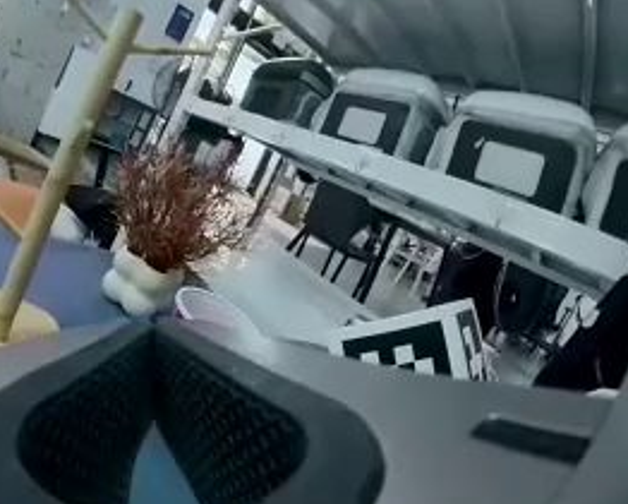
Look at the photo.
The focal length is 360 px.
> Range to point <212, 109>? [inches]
roughly 37 inches
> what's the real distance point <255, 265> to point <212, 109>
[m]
roughly 0.49 meters
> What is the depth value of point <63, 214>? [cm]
roughly 137 centimeters
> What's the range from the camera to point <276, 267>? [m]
roughly 1.23 meters
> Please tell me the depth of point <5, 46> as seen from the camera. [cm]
roughly 206 centimeters
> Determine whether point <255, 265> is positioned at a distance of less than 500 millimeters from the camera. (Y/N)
N
